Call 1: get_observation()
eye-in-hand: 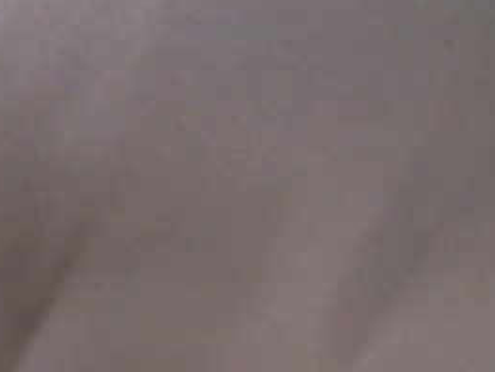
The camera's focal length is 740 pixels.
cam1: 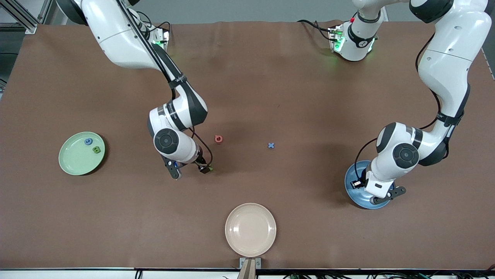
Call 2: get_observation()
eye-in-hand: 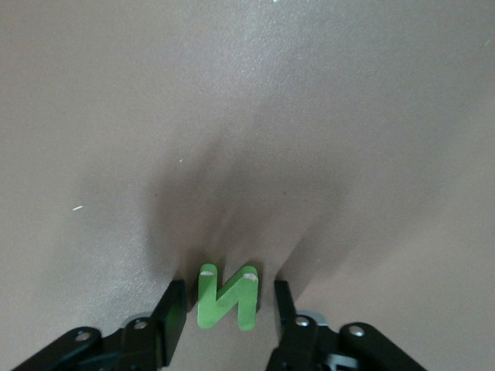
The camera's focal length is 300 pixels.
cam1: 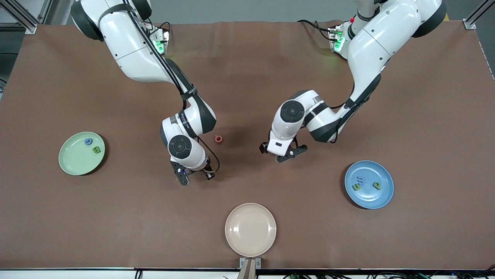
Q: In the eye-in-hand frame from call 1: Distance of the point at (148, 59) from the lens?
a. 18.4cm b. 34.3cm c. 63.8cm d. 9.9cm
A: a
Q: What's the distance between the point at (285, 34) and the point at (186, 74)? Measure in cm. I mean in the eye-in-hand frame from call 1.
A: 2.6cm.
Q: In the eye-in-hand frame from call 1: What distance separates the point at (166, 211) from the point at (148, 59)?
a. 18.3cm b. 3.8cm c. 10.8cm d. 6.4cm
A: b
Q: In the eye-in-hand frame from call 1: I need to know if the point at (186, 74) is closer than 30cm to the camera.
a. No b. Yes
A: b
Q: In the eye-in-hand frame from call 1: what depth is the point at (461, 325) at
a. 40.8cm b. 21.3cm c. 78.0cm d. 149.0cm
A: b
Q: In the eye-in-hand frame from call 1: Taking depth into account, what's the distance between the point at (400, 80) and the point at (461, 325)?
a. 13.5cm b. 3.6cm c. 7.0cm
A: c
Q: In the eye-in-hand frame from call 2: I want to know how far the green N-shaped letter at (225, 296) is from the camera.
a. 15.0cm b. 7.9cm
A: a
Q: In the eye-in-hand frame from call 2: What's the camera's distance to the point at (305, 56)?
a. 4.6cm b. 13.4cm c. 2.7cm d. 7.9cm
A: b
